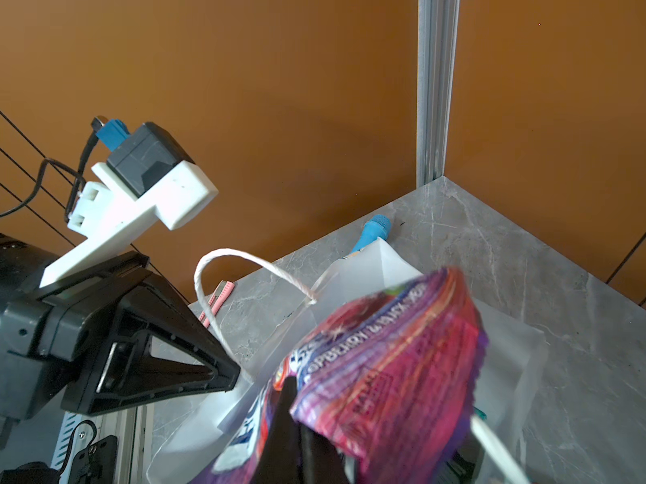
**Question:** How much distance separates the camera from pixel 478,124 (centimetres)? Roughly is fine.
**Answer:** I'd say 50 centimetres.

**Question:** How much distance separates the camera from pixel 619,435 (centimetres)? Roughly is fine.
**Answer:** Looks like 33 centimetres.

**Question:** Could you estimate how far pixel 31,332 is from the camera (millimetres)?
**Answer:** 99 millimetres, roughly.

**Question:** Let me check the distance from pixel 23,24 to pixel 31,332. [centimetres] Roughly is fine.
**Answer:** approx 40 centimetres

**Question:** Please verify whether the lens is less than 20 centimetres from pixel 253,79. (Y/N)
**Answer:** N

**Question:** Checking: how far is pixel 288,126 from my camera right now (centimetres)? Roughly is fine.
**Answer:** Pixel 288,126 sits about 48 centimetres away.

